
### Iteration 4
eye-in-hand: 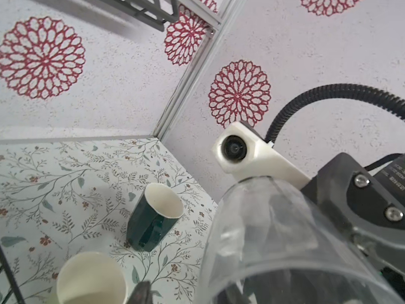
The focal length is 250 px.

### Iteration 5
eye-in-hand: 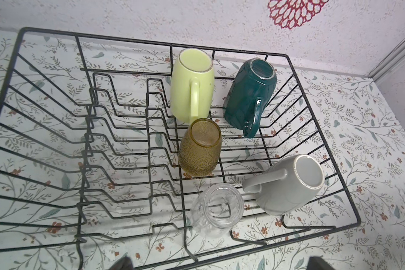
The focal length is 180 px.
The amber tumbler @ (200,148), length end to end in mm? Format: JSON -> {"estimate_mm": 95}
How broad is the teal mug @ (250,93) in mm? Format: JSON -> {"estimate_mm": 76}
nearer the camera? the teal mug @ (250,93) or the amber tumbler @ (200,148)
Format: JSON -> {"estimate": "amber tumbler"}
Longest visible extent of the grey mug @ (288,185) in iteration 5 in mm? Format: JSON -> {"estimate_mm": 122}
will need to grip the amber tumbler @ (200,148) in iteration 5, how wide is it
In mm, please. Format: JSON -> {"estimate_mm": 63}
